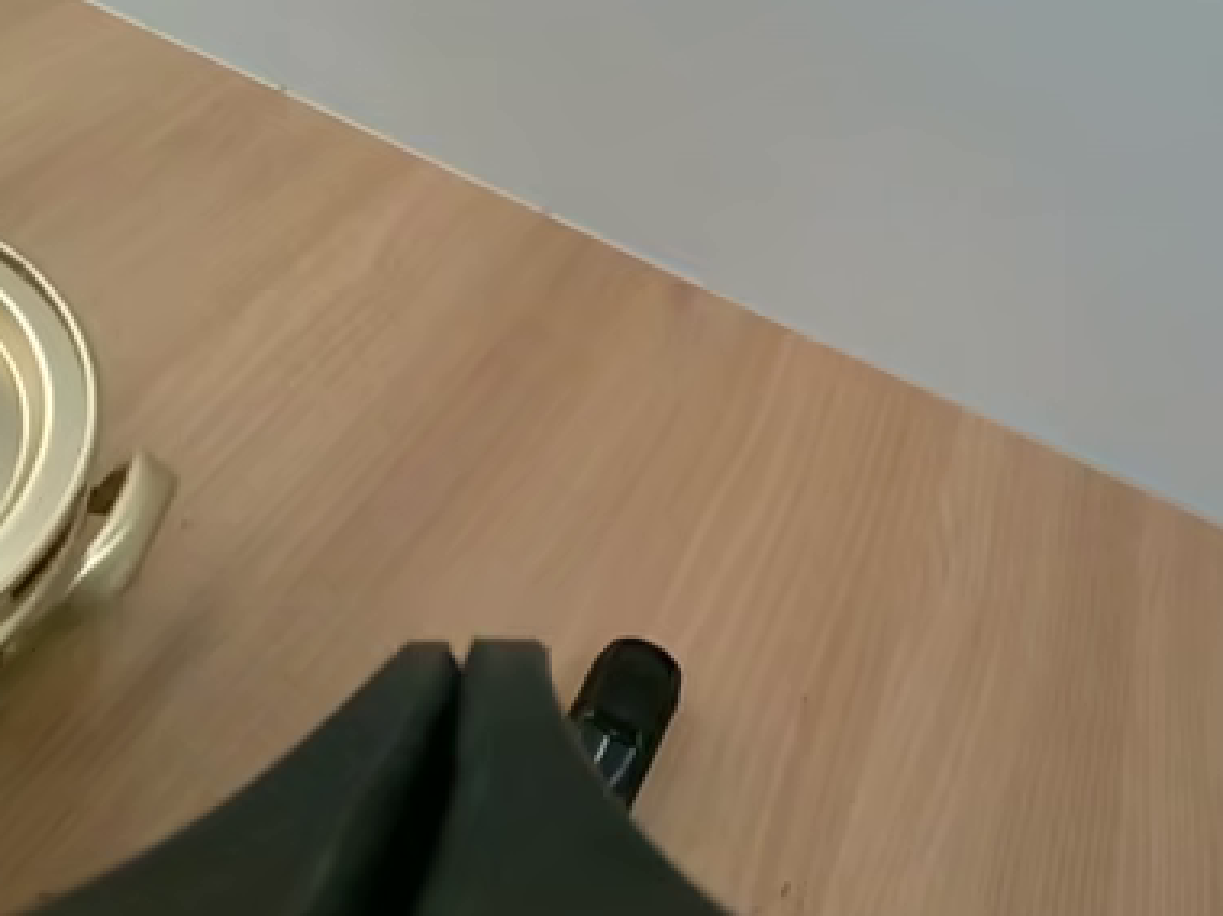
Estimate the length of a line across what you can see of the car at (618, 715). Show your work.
True size ≈ 2.7 cm
Edges: (576, 696), (664, 736)
Size in the image = √((664 − 576)² + (736 − 696)²) = 97 px
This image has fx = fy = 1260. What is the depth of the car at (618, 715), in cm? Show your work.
Distance = focal length × true size / size in the image = 1260 × 2.7 / 97 = 35.1 cm
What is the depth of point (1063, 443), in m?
0.530
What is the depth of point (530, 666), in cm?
11.4
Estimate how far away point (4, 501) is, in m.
0.292
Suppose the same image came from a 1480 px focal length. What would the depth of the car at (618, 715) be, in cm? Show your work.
Distance = focal length × true size / size in the image = 1480 × 2.7 / 97 = 41.2 cm
